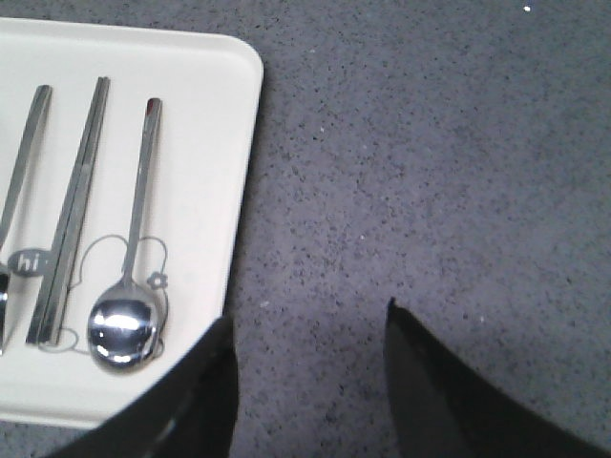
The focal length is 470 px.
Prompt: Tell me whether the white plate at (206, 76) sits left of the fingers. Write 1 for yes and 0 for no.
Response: 1

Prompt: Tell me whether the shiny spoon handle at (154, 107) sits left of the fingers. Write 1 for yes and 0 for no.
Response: 1

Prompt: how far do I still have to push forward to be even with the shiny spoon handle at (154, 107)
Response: 23 centimeters

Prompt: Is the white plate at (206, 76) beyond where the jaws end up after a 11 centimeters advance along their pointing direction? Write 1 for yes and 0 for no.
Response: 1

